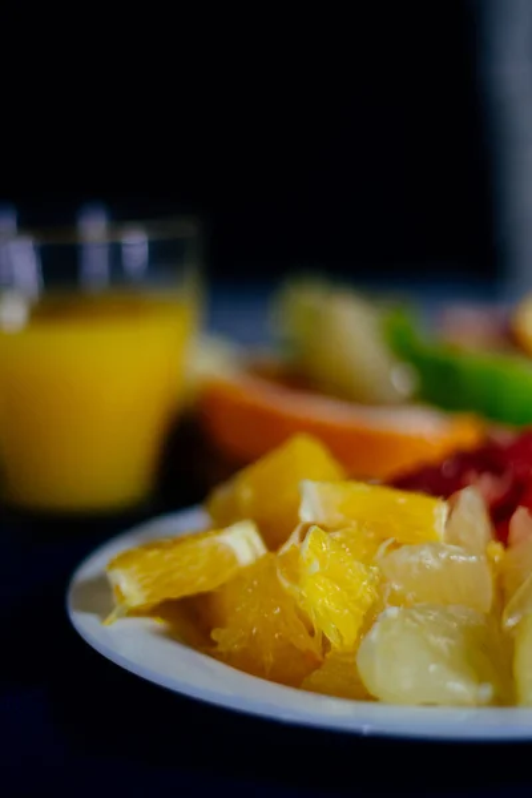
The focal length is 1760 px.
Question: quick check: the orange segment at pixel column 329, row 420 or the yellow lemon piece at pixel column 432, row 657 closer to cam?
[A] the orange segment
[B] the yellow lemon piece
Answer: B

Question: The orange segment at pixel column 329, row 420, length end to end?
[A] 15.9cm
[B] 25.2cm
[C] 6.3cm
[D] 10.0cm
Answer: D

